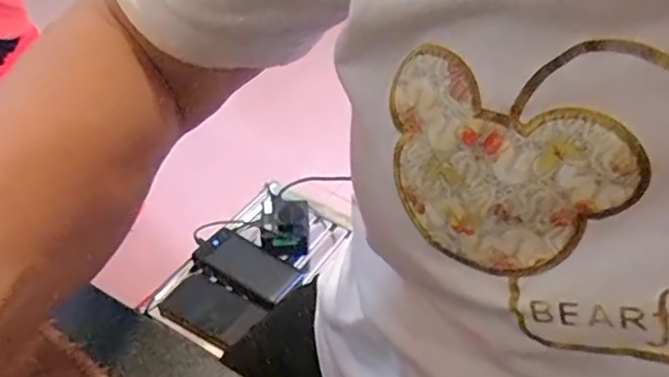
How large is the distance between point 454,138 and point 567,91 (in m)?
0.043

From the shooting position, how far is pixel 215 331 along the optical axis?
2.518 feet

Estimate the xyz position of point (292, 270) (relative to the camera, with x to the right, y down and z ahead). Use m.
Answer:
(-0.060, 0.117, 0.825)

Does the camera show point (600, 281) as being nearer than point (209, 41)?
Yes

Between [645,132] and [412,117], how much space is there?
8.3 centimetres

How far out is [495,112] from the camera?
0.210 m

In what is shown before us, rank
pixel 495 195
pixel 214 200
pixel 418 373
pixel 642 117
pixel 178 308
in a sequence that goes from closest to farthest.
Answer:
pixel 642 117
pixel 495 195
pixel 418 373
pixel 178 308
pixel 214 200

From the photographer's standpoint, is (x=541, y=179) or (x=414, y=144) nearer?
(x=541, y=179)

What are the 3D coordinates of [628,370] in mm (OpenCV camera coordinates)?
(111, 69, 216)

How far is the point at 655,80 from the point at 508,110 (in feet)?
0.154

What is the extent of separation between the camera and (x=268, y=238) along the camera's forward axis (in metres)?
0.849

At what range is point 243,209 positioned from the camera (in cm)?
96.3

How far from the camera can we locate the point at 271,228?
85.4cm

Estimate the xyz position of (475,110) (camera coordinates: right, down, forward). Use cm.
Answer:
(5.2, -2.8, 21.2)

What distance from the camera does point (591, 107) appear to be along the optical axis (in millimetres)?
196

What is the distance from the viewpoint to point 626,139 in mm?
191

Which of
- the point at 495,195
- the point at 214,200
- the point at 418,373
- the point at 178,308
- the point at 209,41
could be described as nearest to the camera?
the point at 495,195

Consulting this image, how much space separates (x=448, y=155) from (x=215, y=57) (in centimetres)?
13.0

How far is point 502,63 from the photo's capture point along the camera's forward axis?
206mm

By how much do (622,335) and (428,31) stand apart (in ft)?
0.435

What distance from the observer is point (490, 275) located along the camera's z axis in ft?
0.775

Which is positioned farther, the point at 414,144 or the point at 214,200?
the point at 214,200

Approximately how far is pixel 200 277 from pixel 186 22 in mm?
618
